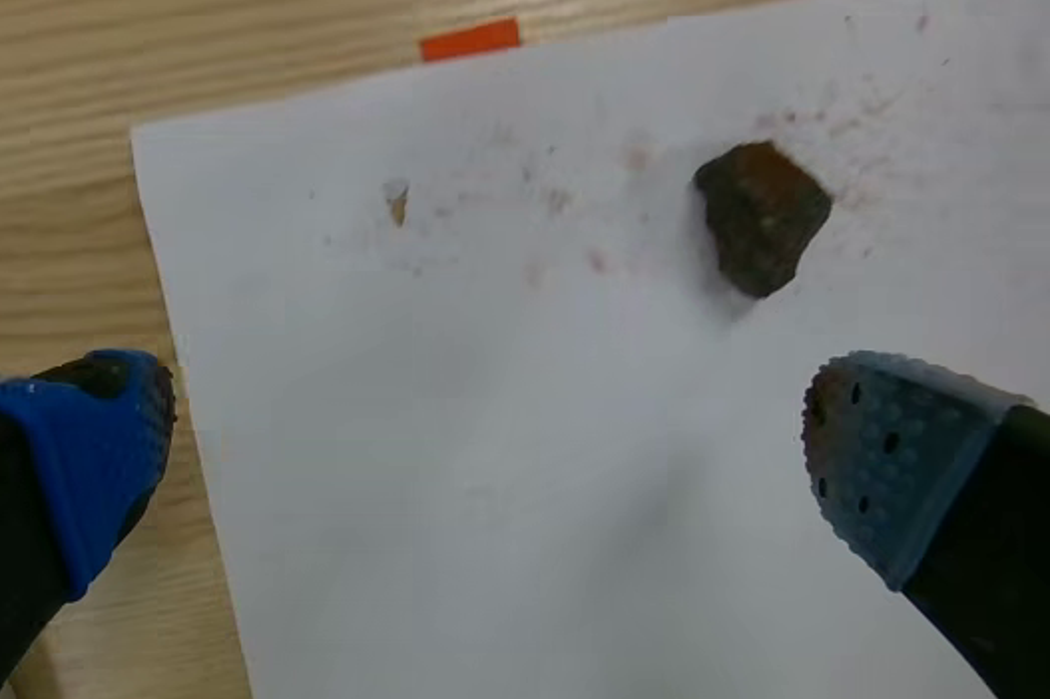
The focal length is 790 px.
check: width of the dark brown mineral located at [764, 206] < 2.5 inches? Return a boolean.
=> true
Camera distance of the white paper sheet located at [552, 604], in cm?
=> From where the picture was taken, the white paper sheet located at [552, 604] is about 17.2 centimetres away.
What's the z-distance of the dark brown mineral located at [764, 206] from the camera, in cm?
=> The dark brown mineral located at [764, 206] appears at a camera distance of 14.3 centimetres.
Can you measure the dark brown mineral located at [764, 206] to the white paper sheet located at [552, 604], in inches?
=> As the crow flies, the dark brown mineral located at [764, 206] to the white paper sheet located at [552, 604] is 3.7 inches.
